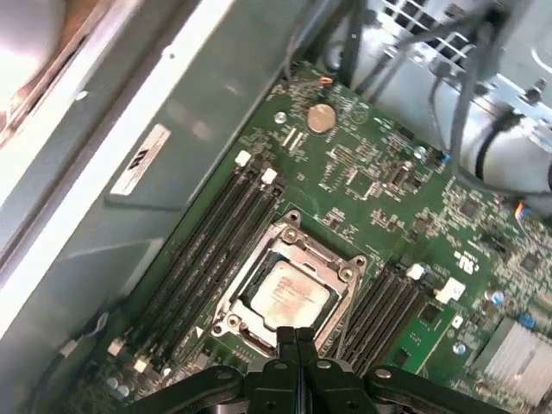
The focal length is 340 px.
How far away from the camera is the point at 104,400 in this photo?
0.23m

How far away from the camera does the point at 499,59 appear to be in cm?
16.0

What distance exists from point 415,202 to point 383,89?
88mm

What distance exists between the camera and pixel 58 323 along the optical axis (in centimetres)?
16.0

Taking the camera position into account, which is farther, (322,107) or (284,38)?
(322,107)

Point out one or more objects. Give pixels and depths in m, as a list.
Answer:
- cpu cover (337, 269): 0.232 m

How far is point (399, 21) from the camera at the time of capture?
0.24 m

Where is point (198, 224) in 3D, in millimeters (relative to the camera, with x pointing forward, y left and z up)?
(233, 51, -9)

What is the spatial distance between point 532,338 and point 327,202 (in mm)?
168

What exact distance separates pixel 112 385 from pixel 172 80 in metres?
0.22

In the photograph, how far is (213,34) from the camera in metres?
0.09

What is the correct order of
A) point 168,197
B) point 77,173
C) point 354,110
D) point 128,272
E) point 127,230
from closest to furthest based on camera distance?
1. point 77,173
2. point 127,230
3. point 168,197
4. point 128,272
5. point 354,110

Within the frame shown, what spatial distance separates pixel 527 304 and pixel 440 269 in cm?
6.8

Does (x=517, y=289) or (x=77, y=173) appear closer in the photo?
(x=77, y=173)

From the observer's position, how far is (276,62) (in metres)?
0.22

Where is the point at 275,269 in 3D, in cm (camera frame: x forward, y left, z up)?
(22.8, -0.1, -3.9)

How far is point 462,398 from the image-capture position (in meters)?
0.09

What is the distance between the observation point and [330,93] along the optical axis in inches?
9.41
